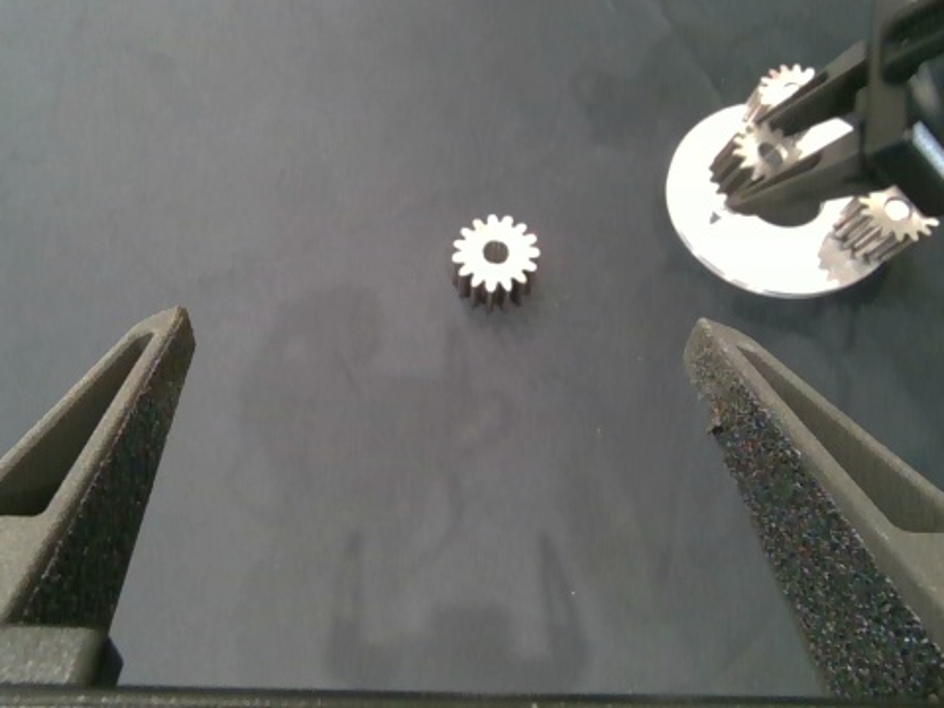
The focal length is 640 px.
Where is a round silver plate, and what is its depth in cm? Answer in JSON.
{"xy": [783, 262], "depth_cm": 39.1}
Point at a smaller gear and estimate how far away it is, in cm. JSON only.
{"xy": [769, 87], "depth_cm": 38.9}
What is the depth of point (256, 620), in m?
0.346
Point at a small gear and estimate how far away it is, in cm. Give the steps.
Position in the image: (494, 248)
Edges: (487, 309), (500, 220)
Size in pixels = √((500 − 487)² + (309 − 220)²) = 90 px
True size ≈ 5.5 cm
Distance = focal length × true size / size in pixels = 640 × 5.5 / 90 = 39.1 cm
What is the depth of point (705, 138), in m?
0.424
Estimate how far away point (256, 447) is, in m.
0.378
